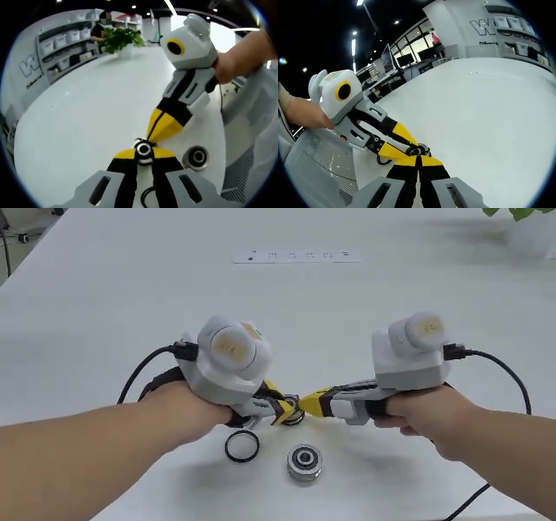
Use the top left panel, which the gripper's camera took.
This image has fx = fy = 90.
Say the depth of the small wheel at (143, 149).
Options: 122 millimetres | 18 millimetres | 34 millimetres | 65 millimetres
122 millimetres
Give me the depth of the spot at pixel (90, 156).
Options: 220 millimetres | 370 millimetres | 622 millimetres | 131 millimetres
131 millimetres
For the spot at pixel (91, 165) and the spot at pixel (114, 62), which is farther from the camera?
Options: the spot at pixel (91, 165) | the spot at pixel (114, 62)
the spot at pixel (114, 62)
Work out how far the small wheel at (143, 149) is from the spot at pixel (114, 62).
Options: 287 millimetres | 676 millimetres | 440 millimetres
676 millimetres
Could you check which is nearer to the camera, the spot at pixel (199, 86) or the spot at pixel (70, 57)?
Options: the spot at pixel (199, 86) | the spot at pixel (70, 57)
the spot at pixel (199, 86)
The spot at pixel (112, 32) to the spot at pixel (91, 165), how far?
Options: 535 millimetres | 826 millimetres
826 millimetres
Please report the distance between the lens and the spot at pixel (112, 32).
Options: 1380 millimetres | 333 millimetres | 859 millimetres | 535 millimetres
535 millimetres
